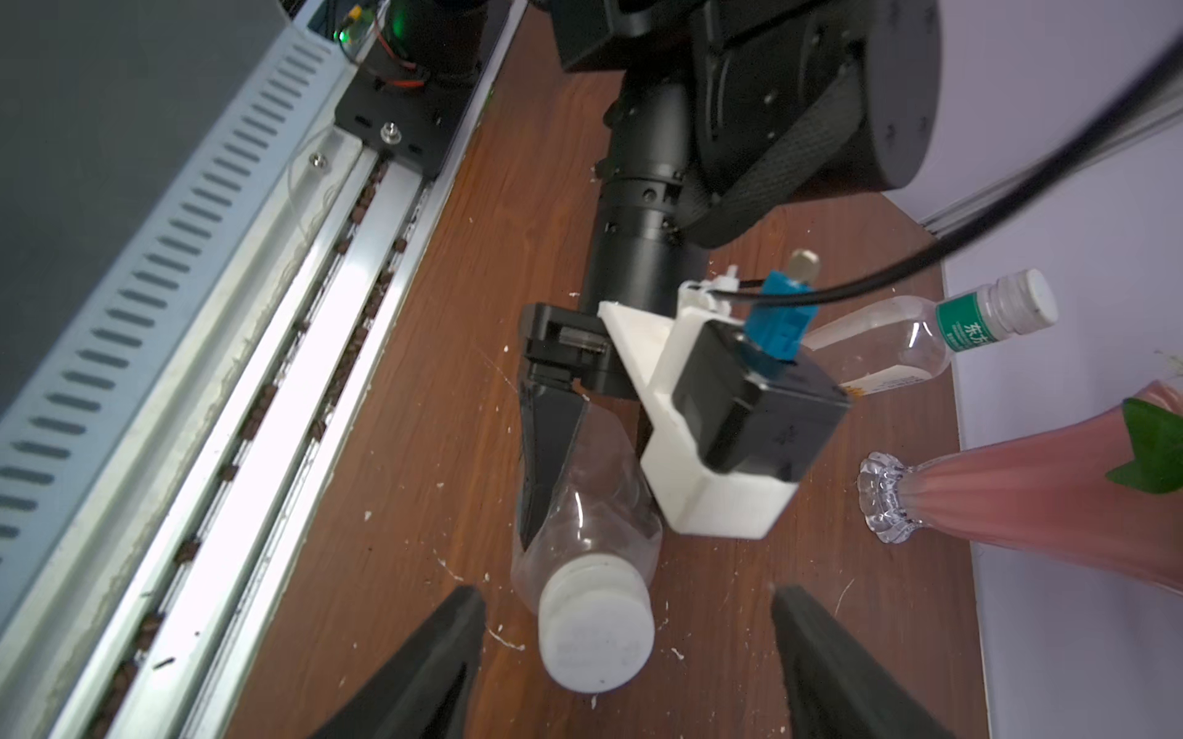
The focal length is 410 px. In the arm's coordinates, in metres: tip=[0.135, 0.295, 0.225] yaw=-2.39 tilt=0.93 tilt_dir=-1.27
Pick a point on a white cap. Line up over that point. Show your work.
White cap: at (593, 606)
Going straight down, the gripper lands at: (448, 557)
Offset right in the image ≈ 0.020 m
Offset up in the image ≈ -0.006 m
Image right, in the arm's axes = (cos(yaw), sin(yaw)) = (cos(-2.39), sin(-2.39)) = (-0.731, -0.683)
Image up, in the arm's axes = (-sin(yaw), cos(yaw)) = (0.683, -0.731)
Move = offset right · image right + offset up · image up = 0.020 · (-0.731, -0.683) + (-0.006) · (0.683, -0.731) = (-0.019, -0.009) m
Goal = tip + move = (0.135, 0.295) + (-0.019, -0.009) = (0.116, 0.286) m
Length of the move = √((-0.019)² + (-0.009)²) = 0.021 m
Lined up already (within 0.02 m)? 0.021 ≥ 0.02, so no
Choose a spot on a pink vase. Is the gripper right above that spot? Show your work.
Pink vase: at (1024, 494)
Going straight down, the gripper lands at: (448, 557)
Offset right in the image ≈ 0.399 m
Offset up in the image ≈ 0.046 m
Image right, in the arm's axes = (cos(yaw), sin(yaw)) = (cos(-2.39), sin(-2.39)) = (-0.731, -0.683)
Image up, in the arm's axes = (-sin(yaw), cos(yaw)) = (0.683, -0.731)
Move = offset right · image right + offset up · image up = 0.399 · (-0.731, -0.683) + 0.046 · (0.683, -0.731) = (-0.260, -0.306) m
Goal = tip + move = (0.135, 0.295) + (-0.260, -0.306) = (-0.125, -0.011) m
Length of the move = √((-0.260)² + (-0.306)²) = 0.402 m
Lined up (within 0.02 m)? 0.402 ≥ 0.02, so no
